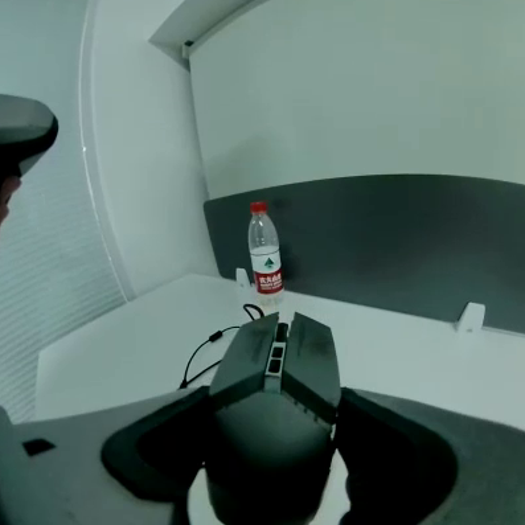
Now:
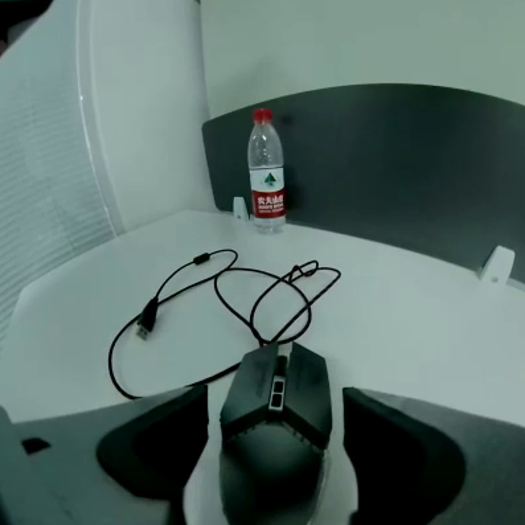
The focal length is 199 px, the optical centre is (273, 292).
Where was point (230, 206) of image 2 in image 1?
[233, 275]
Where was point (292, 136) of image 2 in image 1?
[286, 218]
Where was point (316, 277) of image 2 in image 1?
hidden
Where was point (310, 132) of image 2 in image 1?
[300, 217]
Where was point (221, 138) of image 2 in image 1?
[221, 217]
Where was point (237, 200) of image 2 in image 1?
[239, 271]
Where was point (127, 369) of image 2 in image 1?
hidden
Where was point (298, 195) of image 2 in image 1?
[293, 266]
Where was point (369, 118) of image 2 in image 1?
[349, 204]
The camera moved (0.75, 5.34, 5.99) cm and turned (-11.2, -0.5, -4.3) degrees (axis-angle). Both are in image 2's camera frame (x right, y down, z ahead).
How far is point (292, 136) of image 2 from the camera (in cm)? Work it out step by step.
In image 1: (286, 218)
Lens distortion: too large to triangulate
Depth by eye ≈ 29.6 cm
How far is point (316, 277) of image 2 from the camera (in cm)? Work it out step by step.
In image 1: hidden, so can't triangulate
Depth by eye ≈ 25.0 cm
